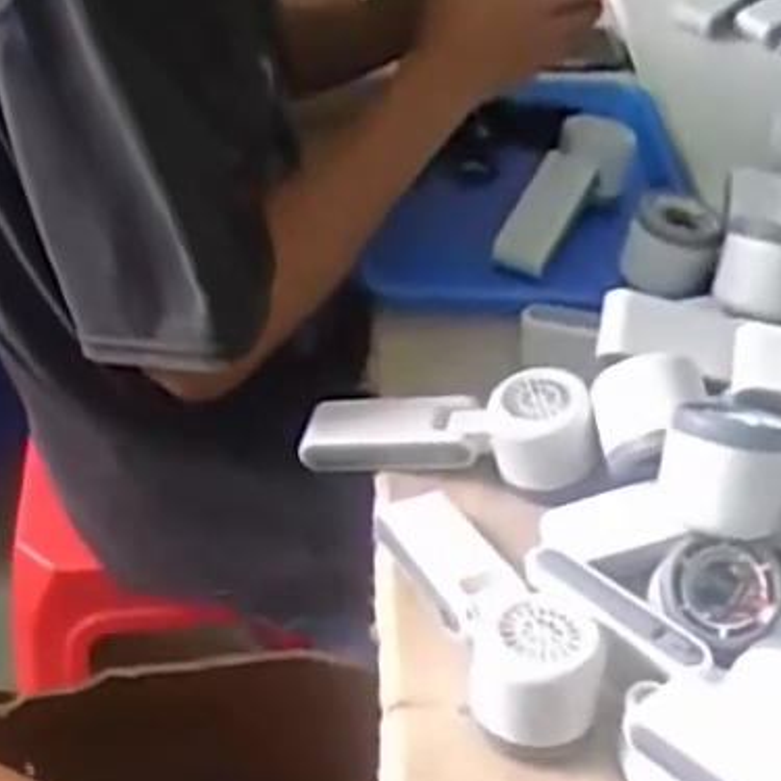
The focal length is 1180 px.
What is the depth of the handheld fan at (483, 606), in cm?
56.4
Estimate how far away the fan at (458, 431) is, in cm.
67.4
